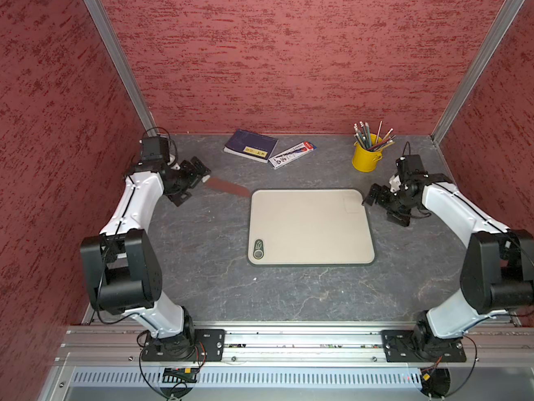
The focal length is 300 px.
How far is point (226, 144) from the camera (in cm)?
118.3
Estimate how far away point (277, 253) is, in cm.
91.1
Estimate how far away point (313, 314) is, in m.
0.806
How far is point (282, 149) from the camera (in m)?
1.182
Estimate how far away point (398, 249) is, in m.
0.929
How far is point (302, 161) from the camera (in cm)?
115.3
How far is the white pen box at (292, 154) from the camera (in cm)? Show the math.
Edge pixels: (272, 164), (313, 144)
Physical size ≈ 18.8 cm
Apparent size = √((313 - 272)² + (164 - 144)²) = 46 px
Distance from the camera = focal length · physical size / apparent size = 300 · 18.8 / 46 = 122.6 cm
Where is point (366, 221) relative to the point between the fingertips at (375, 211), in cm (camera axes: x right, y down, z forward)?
-1.0, 4.2, 5.8
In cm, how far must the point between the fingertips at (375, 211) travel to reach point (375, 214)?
9.0
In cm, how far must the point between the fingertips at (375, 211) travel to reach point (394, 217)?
9.4
